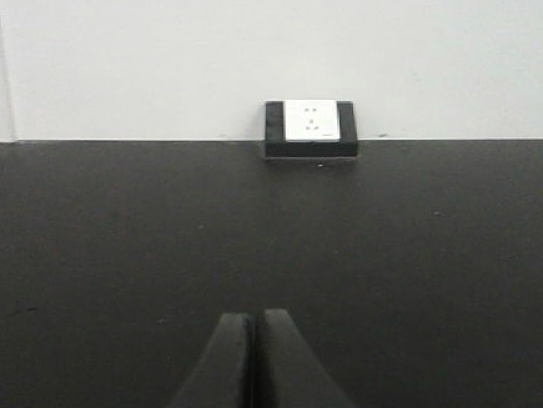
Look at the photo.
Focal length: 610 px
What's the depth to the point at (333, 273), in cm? 61.8 cm.
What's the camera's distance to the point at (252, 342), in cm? 10.6 cm.
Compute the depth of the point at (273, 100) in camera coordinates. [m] 1.004 m.
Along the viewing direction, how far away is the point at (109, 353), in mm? 495 mm.
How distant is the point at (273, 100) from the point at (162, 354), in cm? 59.4 cm.
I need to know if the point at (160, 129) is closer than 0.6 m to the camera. Nope.
